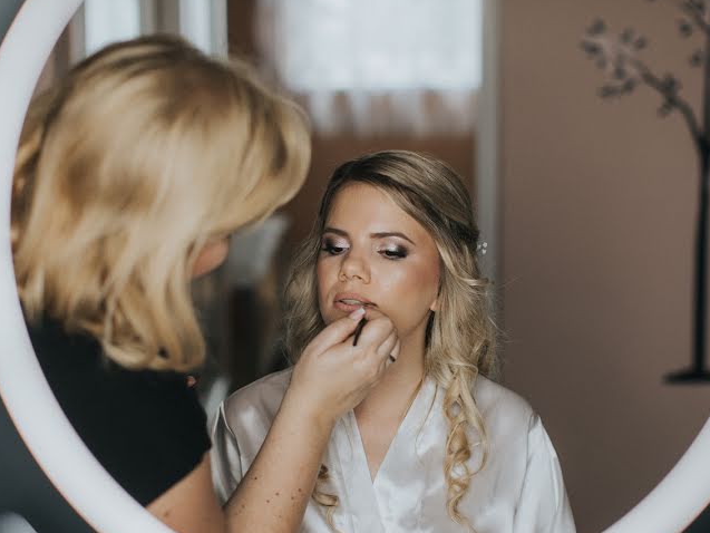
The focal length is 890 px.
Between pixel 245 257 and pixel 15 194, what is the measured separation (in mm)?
880

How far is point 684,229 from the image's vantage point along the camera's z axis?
5.36 feet

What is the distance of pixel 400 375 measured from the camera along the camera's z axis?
0.79 metres

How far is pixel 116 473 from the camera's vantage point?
63cm

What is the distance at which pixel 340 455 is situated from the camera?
2.48 feet

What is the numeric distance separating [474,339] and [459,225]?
111 millimetres

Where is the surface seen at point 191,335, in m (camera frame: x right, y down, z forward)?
(-0.11, 0.05, 0.63)

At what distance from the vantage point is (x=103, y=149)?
1.97ft

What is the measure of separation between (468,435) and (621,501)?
327 millimetres

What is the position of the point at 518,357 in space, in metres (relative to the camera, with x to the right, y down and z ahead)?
(0.18, 0.10, 1.00)

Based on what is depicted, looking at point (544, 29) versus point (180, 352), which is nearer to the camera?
point (180, 352)

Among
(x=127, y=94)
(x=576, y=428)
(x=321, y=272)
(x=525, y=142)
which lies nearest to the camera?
(x=127, y=94)

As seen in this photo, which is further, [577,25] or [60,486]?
[577,25]

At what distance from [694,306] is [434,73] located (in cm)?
113

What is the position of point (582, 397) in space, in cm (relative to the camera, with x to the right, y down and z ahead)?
(37, 21, 144)

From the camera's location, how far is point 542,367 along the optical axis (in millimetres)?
1187

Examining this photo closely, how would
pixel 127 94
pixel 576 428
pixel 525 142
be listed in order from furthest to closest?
pixel 525 142
pixel 576 428
pixel 127 94

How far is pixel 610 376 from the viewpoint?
1546mm

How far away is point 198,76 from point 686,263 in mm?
1260

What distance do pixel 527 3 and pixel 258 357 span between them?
3.02 feet

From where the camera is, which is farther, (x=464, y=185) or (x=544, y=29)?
(x=544, y=29)

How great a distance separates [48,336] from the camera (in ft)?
2.06

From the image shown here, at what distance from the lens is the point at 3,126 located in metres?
0.60
